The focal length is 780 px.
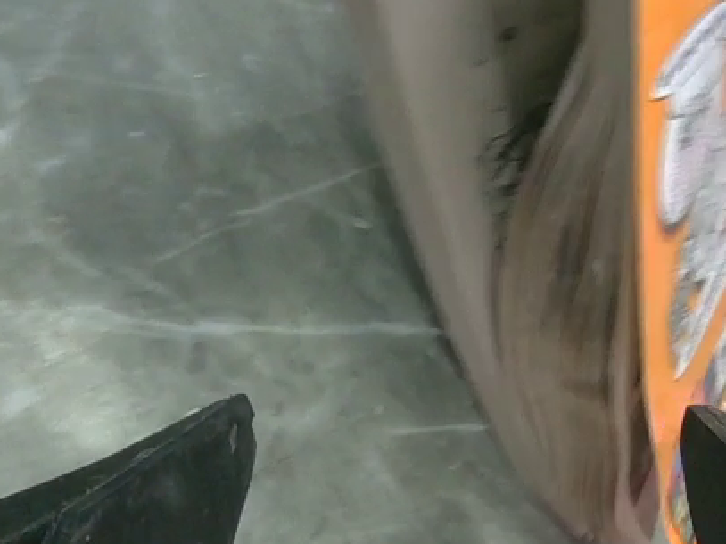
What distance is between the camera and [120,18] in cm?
22.5

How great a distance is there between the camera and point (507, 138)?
0.17 metres

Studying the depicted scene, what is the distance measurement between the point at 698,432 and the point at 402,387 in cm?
10.8

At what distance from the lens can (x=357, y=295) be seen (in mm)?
228

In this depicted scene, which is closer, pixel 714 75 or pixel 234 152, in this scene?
pixel 714 75

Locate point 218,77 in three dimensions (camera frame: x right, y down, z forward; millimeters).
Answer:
(-39, -54, 231)

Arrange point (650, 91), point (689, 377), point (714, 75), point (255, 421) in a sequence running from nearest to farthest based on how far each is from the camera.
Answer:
point (650, 91) < point (714, 75) < point (689, 377) < point (255, 421)

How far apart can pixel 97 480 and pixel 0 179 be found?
0.12m

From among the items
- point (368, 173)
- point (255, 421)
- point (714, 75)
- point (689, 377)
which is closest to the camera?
point (714, 75)

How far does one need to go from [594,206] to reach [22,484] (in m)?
0.14

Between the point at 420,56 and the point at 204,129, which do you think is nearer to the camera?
the point at 420,56

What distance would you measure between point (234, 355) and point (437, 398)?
0.06 m

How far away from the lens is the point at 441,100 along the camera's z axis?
0.537 ft

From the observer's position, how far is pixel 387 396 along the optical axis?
223mm

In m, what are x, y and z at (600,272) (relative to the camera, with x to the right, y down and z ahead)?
(0.048, 0.000, 0.152)

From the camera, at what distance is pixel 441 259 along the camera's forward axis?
0.18 m

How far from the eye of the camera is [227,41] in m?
0.23

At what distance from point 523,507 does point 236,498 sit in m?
0.11

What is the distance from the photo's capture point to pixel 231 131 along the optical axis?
228 millimetres

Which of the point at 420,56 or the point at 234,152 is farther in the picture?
the point at 234,152

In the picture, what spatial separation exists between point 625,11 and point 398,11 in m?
0.05

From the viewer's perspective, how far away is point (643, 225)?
138 millimetres

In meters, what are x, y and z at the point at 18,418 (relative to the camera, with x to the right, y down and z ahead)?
(-0.077, 0.034, 0.189)
